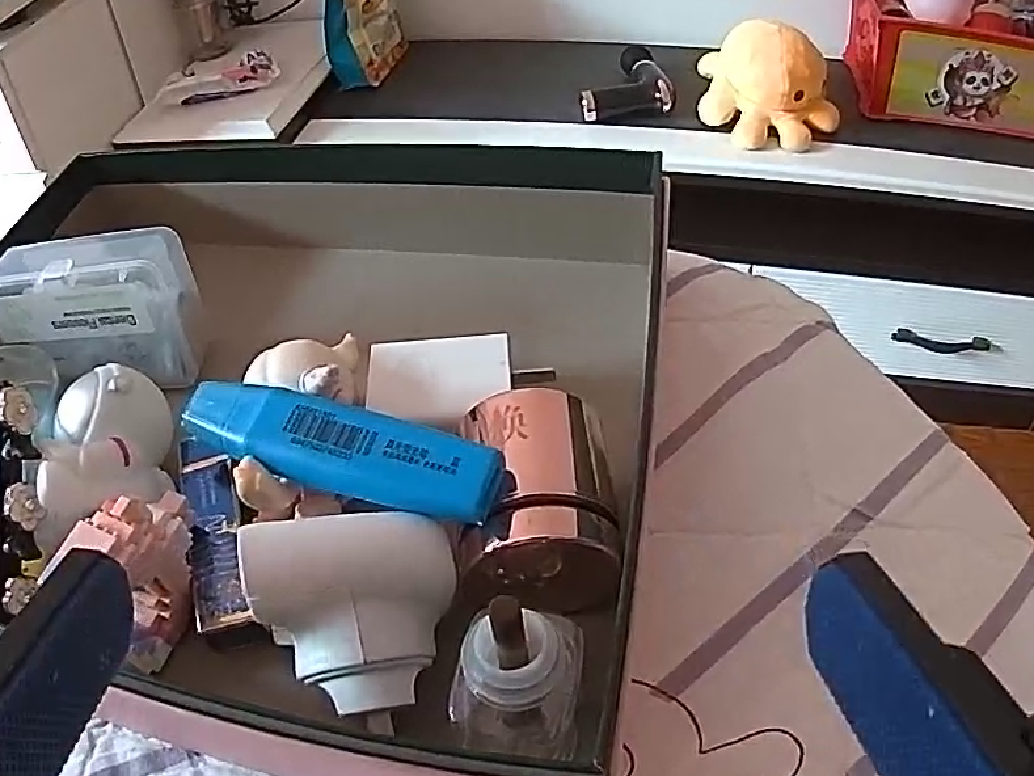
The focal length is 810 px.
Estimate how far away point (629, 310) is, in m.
0.318
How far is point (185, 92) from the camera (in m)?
1.178
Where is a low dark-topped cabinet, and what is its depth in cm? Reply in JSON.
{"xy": [873, 150], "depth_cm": 94.5}
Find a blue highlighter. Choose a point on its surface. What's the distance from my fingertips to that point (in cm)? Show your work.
Where the fingertips would meet: at (469, 555), depth ~ 12.9 cm
Blue highlighter: at (349, 451), depth ~ 21.5 cm
Ahead = object depth - fingertip depth = 21.5 - 12.9 = 8.6 cm
Right of the fingertips ~ -3.2 cm
Down from the fingertips ~ -0.4 cm
Total distance = sqrt(ahead**2 + right**2 + down**2) = sqrt(8.6**2 + (-3.2)**2 + (-0.4)**2) = 9.2 cm
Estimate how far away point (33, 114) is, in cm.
97.5
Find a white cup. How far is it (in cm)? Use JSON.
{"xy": [349, 589], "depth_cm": 19.3}
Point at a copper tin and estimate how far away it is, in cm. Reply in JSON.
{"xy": [545, 484], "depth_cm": 21.0}
